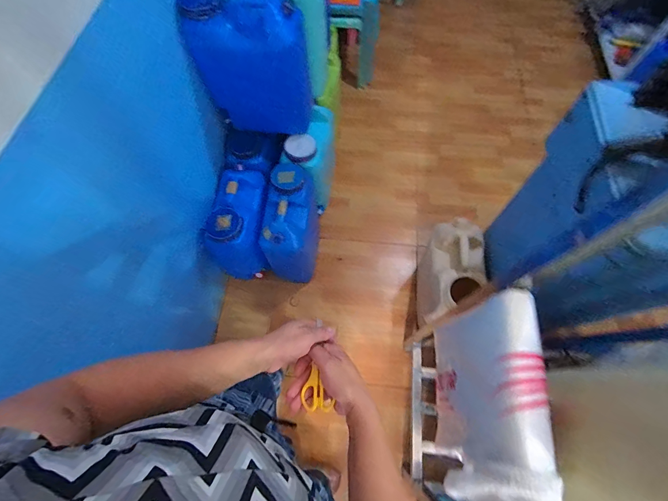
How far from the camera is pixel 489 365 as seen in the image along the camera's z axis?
19.62 inches

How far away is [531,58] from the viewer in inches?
86.41

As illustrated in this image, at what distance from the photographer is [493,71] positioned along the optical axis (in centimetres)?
218.7

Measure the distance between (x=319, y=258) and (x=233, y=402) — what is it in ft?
3.090

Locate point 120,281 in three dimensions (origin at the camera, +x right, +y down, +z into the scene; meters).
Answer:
(-0.517, 0.074, 0.793)

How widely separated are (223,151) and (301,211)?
0.338 meters

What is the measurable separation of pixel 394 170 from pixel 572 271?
1.116 m

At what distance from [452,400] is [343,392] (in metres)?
0.284

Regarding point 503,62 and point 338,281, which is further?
point 503,62

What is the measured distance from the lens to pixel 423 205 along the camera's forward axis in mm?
1724

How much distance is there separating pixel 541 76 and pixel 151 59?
2296 mm

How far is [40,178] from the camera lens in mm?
559

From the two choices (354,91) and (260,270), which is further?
(354,91)

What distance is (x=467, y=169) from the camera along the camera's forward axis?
172.0 cm

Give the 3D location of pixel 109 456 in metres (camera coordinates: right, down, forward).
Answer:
(-0.142, 0.130, 0.208)

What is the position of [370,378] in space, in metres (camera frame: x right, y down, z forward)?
(0.150, 0.526, 1.345)

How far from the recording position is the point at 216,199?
115.4 centimetres

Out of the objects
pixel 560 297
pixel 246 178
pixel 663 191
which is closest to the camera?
pixel 663 191

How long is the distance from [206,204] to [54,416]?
0.903 m

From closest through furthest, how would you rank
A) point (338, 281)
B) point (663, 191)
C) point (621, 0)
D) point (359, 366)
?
point (663, 191) → point (359, 366) → point (338, 281) → point (621, 0)

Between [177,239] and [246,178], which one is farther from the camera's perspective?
[246,178]

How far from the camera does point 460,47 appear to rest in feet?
7.676

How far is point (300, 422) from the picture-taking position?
1203 mm
